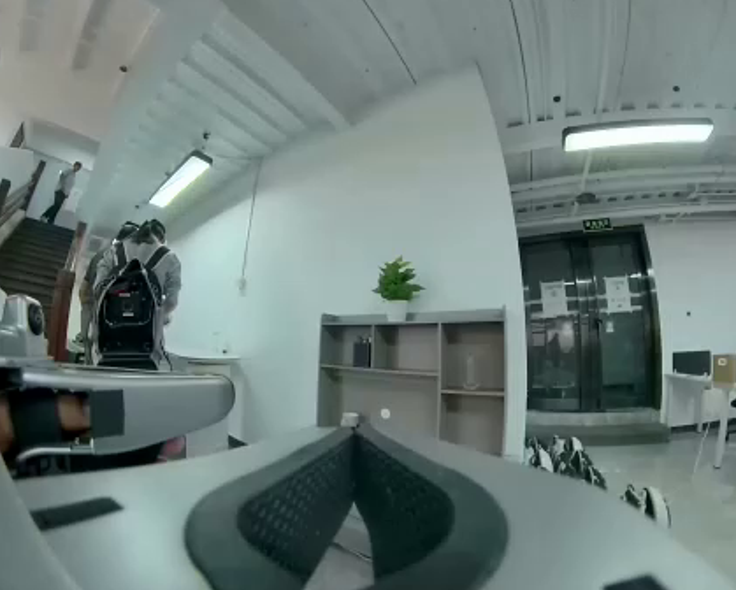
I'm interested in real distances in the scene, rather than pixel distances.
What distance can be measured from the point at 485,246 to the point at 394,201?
0.56 meters

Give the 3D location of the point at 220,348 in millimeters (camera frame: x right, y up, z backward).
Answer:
(-1235, -449, -2025)

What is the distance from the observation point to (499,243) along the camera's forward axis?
3.610 feet

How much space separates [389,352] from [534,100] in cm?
210.7

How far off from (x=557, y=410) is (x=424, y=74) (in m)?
3.91

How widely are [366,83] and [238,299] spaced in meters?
1.88

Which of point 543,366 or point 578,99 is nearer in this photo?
point 578,99

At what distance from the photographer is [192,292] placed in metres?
2.48

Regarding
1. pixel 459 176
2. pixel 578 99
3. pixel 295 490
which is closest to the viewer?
pixel 295 490

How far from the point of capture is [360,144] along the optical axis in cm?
162.6

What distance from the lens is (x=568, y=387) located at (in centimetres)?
289.1

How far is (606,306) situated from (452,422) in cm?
330.0

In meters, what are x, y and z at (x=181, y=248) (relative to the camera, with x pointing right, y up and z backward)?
(-2.301, 0.583, -2.858)

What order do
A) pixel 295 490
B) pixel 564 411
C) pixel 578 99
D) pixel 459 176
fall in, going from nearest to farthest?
1. pixel 295 490
2. pixel 459 176
3. pixel 578 99
4. pixel 564 411

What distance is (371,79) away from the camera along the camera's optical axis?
1.53 meters

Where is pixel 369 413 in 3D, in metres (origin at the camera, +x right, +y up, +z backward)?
(0.010, -0.596, -1.266)

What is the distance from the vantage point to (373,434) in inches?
3.93

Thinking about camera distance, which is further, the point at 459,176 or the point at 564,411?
the point at 564,411

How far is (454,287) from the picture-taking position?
1.17m

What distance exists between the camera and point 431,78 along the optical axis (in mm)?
1451

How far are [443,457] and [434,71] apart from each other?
6.878ft

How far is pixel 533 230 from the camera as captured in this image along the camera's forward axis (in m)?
3.27

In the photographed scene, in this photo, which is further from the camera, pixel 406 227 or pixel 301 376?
pixel 301 376
